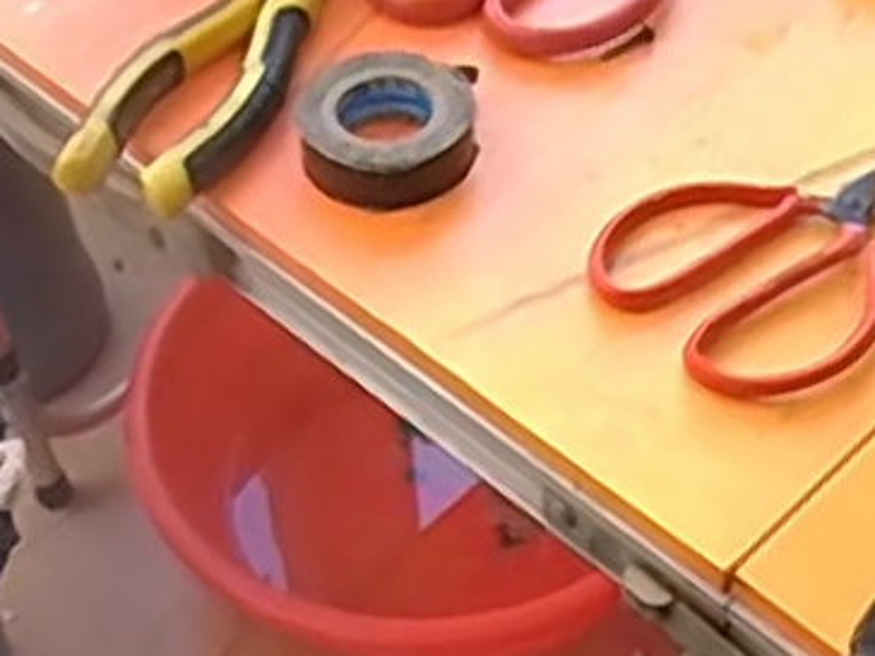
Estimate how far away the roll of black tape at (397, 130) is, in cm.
48.3
